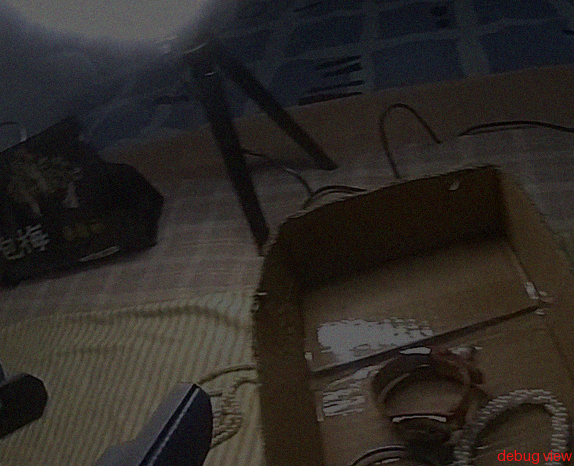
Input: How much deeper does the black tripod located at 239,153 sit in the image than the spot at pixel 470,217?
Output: It's 2.9 inches deeper.
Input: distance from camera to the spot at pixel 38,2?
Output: About 13.8 inches.
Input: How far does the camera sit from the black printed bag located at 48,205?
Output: The depth is 19.4 inches.
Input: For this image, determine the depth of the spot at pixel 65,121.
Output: Approximately 17.0 inches.
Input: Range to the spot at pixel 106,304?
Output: That's 18.7 inches.
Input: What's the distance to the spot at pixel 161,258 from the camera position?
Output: I'd estimate 19.5 inches.
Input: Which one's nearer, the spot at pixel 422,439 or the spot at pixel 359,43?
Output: Going with the spot at pixel 422,439.
